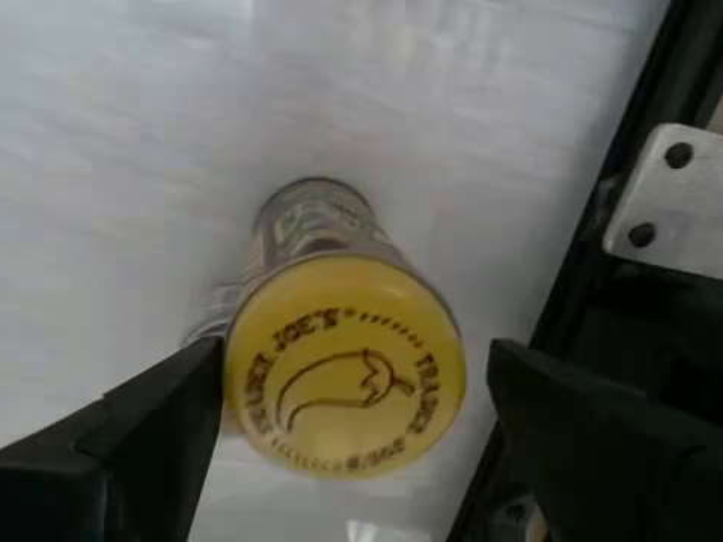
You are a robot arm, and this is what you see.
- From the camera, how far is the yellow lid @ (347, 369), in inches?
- Approximately 3.6 in.
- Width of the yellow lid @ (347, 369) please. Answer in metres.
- Approximately 0.046 m.
